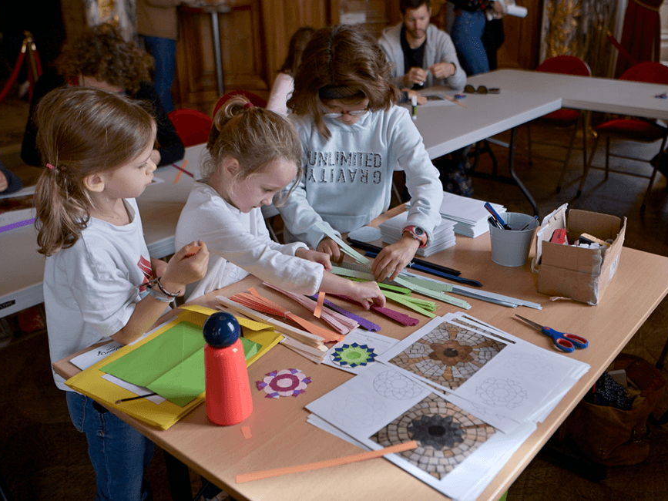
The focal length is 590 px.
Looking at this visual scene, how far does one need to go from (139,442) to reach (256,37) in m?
4.87

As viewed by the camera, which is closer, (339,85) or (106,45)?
(339,85)

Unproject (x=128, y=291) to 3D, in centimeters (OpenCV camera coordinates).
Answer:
(-42, 8, 121)

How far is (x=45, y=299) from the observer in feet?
4.21

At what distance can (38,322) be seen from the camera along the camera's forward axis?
254cm

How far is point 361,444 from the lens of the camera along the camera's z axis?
922 mm

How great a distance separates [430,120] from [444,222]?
132cm

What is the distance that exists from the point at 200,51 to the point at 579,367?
5.20 meters

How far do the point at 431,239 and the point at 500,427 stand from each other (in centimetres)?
69

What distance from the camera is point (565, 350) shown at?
1138 millimetres

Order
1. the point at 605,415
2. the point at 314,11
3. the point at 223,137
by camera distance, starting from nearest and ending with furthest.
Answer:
the point at 223,137
the point at 605,415
the point at 314,11

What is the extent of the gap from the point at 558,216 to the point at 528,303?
28 cm

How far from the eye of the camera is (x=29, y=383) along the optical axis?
7.72ft

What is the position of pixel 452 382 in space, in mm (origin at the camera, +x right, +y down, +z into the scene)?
(211, 235, 1052)

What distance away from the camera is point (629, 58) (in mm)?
4669

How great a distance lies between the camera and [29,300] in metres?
1.45

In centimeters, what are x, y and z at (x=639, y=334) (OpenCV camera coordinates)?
(128, 35, 250)

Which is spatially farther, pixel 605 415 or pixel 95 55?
pixel 95 55

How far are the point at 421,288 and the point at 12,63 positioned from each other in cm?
540

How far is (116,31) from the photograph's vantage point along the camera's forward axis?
227cm

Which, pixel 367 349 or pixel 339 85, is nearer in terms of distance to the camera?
pixel 367 349

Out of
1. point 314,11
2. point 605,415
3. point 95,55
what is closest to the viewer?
point 605,415

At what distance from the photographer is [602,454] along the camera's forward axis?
5.91 ft
